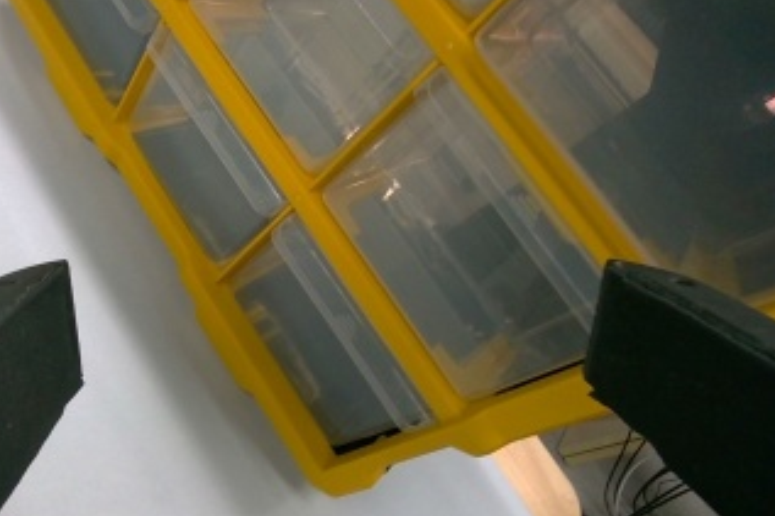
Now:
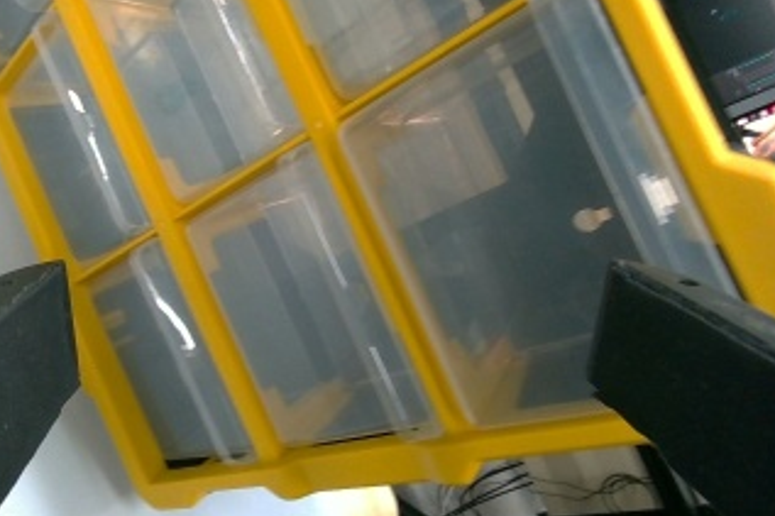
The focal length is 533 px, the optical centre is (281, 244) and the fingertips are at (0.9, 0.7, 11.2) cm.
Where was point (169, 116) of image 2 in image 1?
[280, 103]
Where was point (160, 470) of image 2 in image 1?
[329, 457]
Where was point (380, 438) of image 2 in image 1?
[567, 371]
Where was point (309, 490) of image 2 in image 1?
[502, 441]
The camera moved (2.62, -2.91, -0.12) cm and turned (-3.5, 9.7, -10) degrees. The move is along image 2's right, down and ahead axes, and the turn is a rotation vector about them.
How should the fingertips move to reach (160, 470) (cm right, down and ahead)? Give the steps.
Same point in image 1: (329, 457)
Lens distortion: small
Corrected for the turn = (329, 457) rotated by (3.5, -9.7, 10) degrees = (205, 418)
Disparity in y = 418 - 470 = -52 px
Pixels from centre = 418 - 244 = 174 px
Depth = (focal length * move down - pixels from centre * move ahead) / disparity = (533 * (-2.91) - 174 * (-0.12)) / (-52) = (-1551.03 - (-20.88)) / (-52) = -1530.15 / (-52) = 29.4 cm
Right of the camera = (x - centre x) * depth / focal length = (160 - 281) * 29.4 / 533 = -6.7 cm
Down from the camera = (y - centre y) * depth / focal length = (470 - 244) * 29.4 / 533 = 12.5 cm
From the fingertips = (right, down, depth) - fingertips = (-6.7, 12.5, 29.4) - (0.9, 0.7, 11.2) = (-7.6, 11.8, 18.2) cm
Would closing now pinch that exact spot? no
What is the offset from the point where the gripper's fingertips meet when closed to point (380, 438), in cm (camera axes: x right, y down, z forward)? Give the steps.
Same point in image 1: (567, 371)
Lens distortion: small
Corrected for the turn = (567, 371) rotated by (3.5, -9.7, 10) degrees = (436, 366)
Disparity in y = 366 - 438 = -72 px
Pixels from centre = 366 - 244 = 122 px
Depth = (focal length * move down - pixels from centre * move ahead) / disparity = (533 * (-2.91) - 122 * (-0.12)) / (-72) = (-1551.03 - (-14.64)) / (-72) = -1536.39 / (-72) = 21.3 cm
Right of the camera = (x - centre x) * depth / focal length = (380 - 281) * 21.3 / 533 = 4.0 cm
Down from the camera = (y - centre y) * depth / focal length = (438 - 244) * 21.3 / 533 = 7.8 cm
From the fingertips = (right, down, depth) - fingertips = (4.0, 7.8, 21.3) - (0.9, 0.7, 11.2) = (3.1, 7.1, 10.1) cm
Would closing now pinch that exact spot? no
